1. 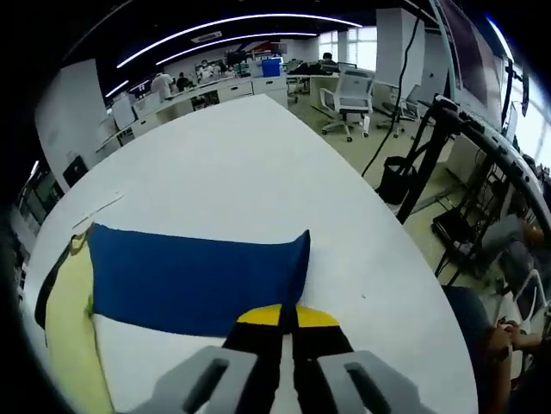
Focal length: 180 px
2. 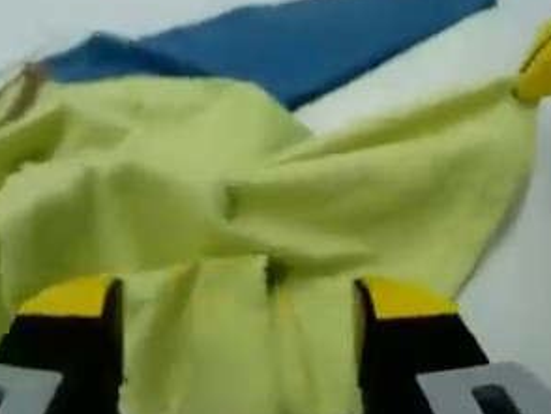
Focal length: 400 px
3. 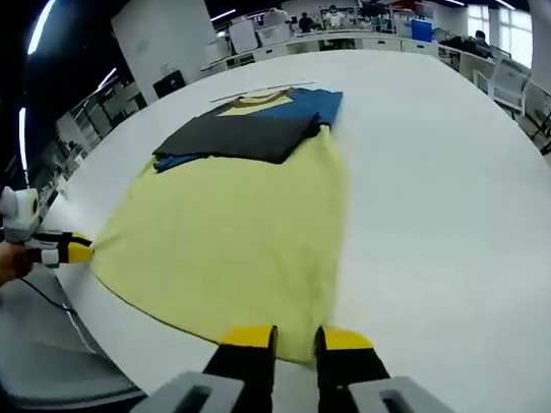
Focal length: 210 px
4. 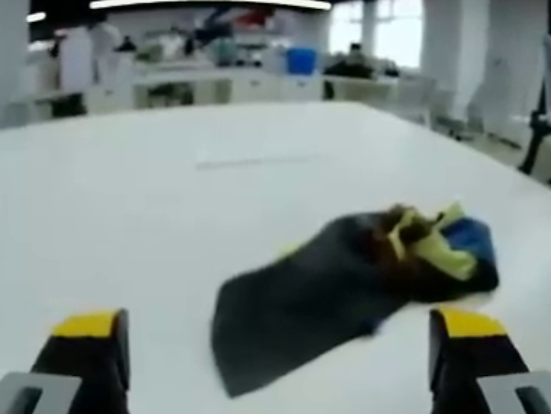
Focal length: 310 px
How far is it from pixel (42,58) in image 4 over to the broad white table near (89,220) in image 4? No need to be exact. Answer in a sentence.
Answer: The distance separating pixel (42,58) in image 4 and the broad white table near (89,220) in image 4 is roughly 229 cm.
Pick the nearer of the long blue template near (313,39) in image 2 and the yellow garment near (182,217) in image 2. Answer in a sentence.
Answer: Comparing how far the long blue template near (313,39) in image 2 and the yellow garment near (182,217) in image 2 are from the camera, the nearer is the yellow garment.
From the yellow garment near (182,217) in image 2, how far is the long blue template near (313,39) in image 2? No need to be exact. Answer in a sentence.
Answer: The vector from the yellow garment near (182,217) in image 2 to the long blue template near (313,39) in image 2 has a length of 19 cm.
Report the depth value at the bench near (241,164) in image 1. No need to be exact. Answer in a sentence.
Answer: The bench near (241,164) in image 1 has a depth from the camera of 31 cm.
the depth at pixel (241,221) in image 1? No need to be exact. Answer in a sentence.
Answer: Pixel (241,221) in image 1 appears at a camera distance of 22 cm.
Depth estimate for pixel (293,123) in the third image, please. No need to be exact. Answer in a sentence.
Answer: The estimated depth of pixel (293,123) in the third image from the camera is 27 cm.
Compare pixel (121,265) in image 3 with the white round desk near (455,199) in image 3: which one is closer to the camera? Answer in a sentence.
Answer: Weighing pixel (121,265) in image 3 against the white round desk near (455,199) in image 3 for camera distance, the nearer is the white round desk near (455,199) in image 3.
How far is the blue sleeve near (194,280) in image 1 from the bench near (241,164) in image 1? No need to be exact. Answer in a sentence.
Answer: A string stretched from the blue sleeve near (194,280) in image 1 to the bench near (241,164) in image 1 would measure 22 cm.
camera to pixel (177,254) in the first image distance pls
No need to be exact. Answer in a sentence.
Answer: The scene depth at pixel (177,254) in the first image is 18 cm.
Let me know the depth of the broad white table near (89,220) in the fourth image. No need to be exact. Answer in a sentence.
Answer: The broad white table near (89,220) in the fourth image is at a depth of 36 cm.
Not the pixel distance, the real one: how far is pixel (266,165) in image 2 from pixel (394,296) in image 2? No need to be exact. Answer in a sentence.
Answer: Pixel (266,165) in image 2 and pixel (394,296) in image 2 sit about 9 cm from each other.
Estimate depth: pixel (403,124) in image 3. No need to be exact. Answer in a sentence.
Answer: Relative to the camera, pixel (403,124) in image 3 sits at a depth of 23 cm.
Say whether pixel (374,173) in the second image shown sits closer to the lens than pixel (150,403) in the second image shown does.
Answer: no
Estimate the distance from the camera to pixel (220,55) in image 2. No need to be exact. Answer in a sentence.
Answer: The photo places pixel (220,55) in image 2 at a depth of 27 cm.
